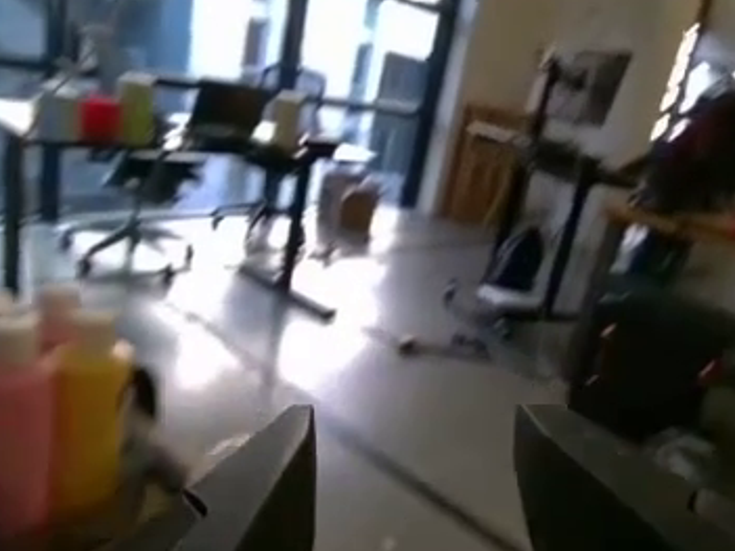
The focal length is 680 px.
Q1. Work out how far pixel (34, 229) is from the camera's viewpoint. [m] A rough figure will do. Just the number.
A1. 3.53

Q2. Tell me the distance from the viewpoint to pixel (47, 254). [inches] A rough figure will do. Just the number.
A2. 128

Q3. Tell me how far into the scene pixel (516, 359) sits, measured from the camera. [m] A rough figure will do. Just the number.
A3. 3.24

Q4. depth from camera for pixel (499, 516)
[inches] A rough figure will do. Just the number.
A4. 79

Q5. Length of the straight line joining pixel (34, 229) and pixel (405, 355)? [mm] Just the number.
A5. 2053

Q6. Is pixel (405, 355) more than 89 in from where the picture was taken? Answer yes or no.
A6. yes

